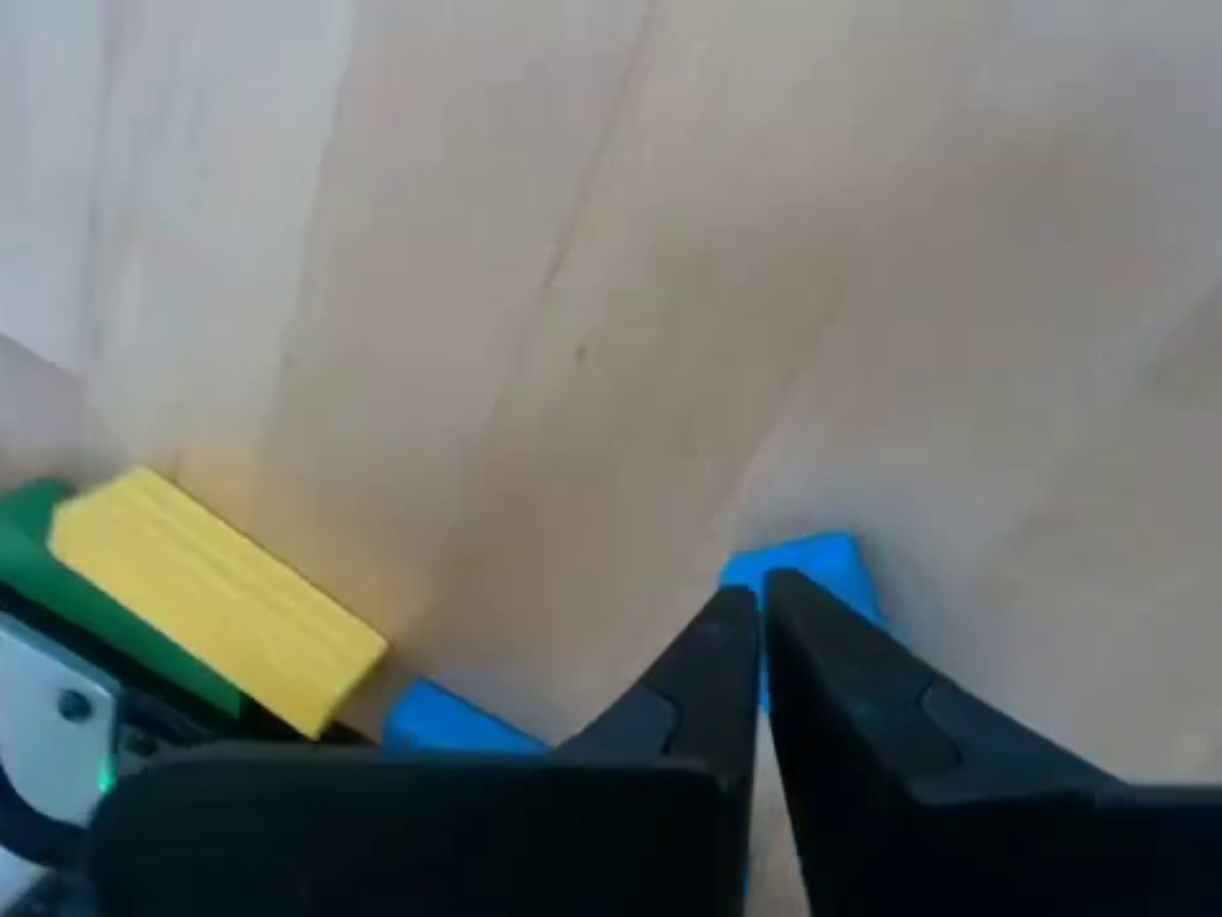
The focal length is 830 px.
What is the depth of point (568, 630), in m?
0.183
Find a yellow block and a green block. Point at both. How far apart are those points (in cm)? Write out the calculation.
Yellow block: pixel (141, 538), depth ≈ 18.9 cm
Green block: pixel (39, 576), depth ≈ 20.1 cm
Gap in the image plane ≈ 3.4 cm
Depth gap = 20.1 - 18.9 = 1.2 cm
Distance = √(gap in the image plane² + depth gap²) = √(3.4² + 1.2²) = 3.6 cm
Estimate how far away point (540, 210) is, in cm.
14.5
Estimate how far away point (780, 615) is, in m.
0.089
